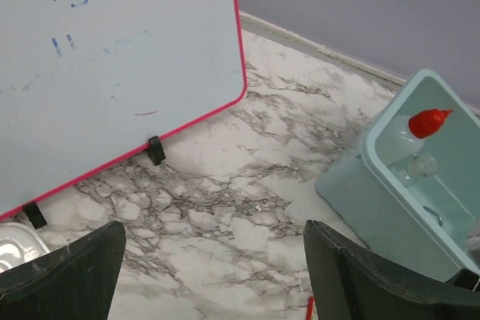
Viewed in portrait after an anticlockwise quarter-turn, does the red cap at <426, 122> lie toward the bottom or top? Format: JSON
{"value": "top"}

Which answer, right or left, is the mistaken side of the gripper where the red cap at <426, 122> sits in the camera view? Format: JSON
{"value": "left"}

